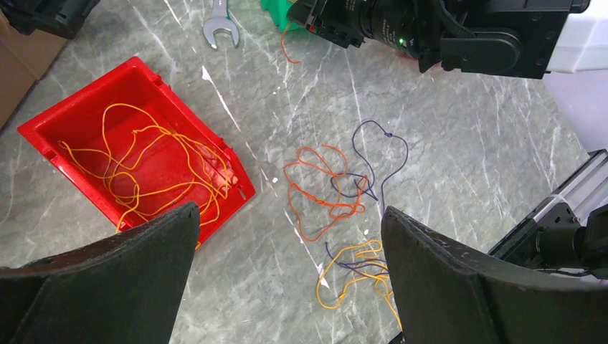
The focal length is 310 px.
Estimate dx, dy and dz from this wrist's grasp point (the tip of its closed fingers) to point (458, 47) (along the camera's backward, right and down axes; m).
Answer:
(-0.085, 0.124, -0.114)

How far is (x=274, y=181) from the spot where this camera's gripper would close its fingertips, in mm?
250

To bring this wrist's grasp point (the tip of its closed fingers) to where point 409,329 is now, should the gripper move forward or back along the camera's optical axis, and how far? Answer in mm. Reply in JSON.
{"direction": "back", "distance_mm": 40}

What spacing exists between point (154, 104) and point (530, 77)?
36.4 cm

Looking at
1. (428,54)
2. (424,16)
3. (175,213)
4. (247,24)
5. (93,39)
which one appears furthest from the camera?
(247,24)

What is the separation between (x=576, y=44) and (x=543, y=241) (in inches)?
15.35

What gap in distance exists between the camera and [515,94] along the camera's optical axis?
580mm

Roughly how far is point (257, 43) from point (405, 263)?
1.312 ft

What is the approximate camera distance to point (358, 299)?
396 millimetres

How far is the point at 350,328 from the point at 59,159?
0.358 m

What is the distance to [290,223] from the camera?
1.282 feet

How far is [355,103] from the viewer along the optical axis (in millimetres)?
462

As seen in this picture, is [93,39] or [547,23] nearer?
[547,23]

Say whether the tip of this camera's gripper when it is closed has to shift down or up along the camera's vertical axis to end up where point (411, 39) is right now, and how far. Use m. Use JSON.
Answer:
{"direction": "up", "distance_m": 0.132}

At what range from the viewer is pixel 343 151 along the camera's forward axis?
43.7cm

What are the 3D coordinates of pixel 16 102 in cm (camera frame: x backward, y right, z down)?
(-31.4, -29.4, -7.3)

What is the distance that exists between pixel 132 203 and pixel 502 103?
2.026 ft

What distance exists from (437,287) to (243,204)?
281 millimetres

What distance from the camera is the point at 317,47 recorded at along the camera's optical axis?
0.463m

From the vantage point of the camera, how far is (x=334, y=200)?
41.7cm

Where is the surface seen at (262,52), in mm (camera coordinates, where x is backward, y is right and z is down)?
(-433, -57, -170)

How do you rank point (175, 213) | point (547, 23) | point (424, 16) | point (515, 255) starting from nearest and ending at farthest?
point (175, 213), point (547, 23), point (424, 16), point (515, 255)

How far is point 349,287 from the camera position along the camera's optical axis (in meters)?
0.396

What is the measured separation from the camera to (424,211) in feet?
1.501

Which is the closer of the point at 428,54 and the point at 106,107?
the point at 428,54

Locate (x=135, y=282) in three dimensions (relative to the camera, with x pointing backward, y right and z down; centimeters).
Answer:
(-9.2, -5.0, 3.2)

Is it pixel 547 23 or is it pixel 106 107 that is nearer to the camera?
pixel 547 23
